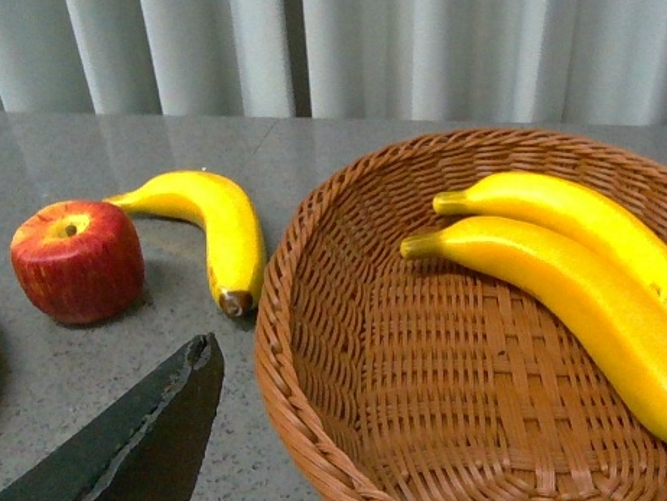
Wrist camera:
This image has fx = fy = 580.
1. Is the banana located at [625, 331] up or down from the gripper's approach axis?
Down.
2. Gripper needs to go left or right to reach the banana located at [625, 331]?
Right.
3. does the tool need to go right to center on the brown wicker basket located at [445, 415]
Yes.
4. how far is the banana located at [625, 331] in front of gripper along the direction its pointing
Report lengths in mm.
134 mm.
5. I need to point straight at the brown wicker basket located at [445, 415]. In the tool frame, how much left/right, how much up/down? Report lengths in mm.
Right by 18 mm and down by 148 mm.
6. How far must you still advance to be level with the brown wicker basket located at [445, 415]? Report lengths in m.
0.113 m.
